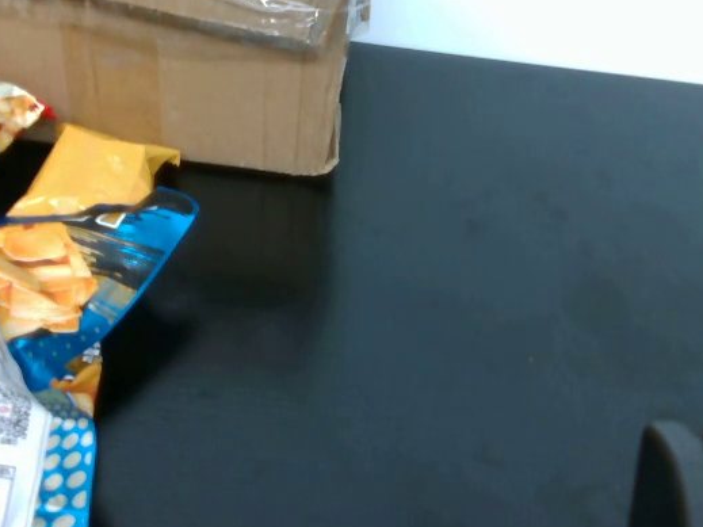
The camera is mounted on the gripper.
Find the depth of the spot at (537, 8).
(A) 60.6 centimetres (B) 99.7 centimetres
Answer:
(A) 60.6 centimetres
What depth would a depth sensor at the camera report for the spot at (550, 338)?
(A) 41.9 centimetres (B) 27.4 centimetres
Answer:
(A) 41.9 centimetres
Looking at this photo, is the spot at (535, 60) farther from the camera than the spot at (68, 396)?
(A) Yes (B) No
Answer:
(A) Yes
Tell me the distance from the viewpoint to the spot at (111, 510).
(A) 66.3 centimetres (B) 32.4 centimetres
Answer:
(B) 32.4 centimetres
